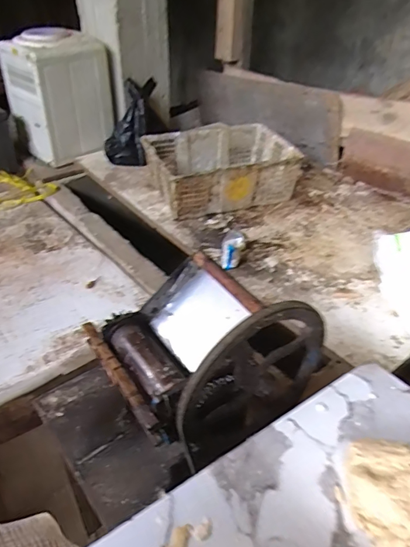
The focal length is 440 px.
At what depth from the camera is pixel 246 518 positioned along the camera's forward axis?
47.6 cm

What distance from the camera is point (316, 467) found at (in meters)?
0.526

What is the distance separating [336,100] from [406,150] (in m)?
0.312

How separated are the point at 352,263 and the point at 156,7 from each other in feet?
4.326

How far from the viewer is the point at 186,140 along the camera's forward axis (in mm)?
1575

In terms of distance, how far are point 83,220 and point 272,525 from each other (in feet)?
3.854

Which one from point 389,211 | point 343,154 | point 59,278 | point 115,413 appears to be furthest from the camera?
point 343,154

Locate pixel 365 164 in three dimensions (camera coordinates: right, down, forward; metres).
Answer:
(0.597, -0.404, 1.641)

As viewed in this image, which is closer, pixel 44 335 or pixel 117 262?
pixel 44 335

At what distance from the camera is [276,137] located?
161.6 centimetres

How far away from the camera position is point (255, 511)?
0.483 metres

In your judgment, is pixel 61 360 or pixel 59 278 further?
pixel 59 278

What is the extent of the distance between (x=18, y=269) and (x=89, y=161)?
68.1 cm

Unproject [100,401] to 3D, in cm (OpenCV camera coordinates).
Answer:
(-21.1, 25.7, 87.2)

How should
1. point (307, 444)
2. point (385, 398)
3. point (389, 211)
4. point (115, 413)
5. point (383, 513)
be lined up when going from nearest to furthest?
point (383, 513) → point (307, 444) → point (385, 398) → point (115, 413) → point (389, 211)

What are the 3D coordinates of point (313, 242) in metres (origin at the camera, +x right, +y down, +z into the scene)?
(0.326, -0.093, 1.324)

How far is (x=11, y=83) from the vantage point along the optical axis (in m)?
1.713

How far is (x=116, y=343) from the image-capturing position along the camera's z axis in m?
0.681

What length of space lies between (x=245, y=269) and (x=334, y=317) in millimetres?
284

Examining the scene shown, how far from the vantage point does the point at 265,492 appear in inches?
19.67

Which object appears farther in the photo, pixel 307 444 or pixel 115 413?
pixel 115 413

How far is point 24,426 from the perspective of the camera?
0.980m
